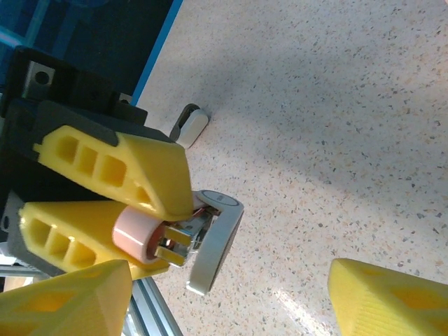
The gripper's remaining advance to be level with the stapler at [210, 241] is 1.4 centimeters.
